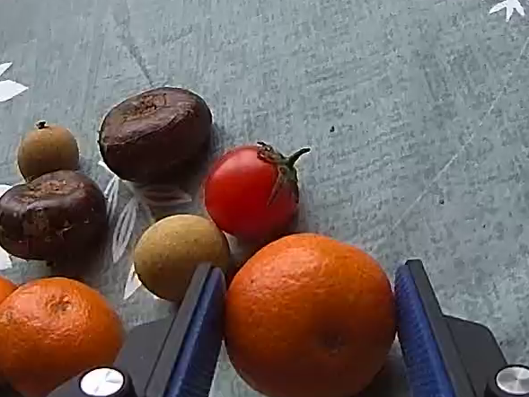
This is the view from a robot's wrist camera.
Hey, how would you shift the small red tomato at (251,185) so it ends up where the orange at (312,303) is? Use the camera's left/right, up/down and forward/back. Report lengths in metres. Roughly is fine. Count right and up and forward as positive. Return JSON.
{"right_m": 0.02, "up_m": -0.02, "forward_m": -0.05}
Compared with 0.06 metres, is the small red tomato at (251,185) wider? Return JSON.
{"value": false}
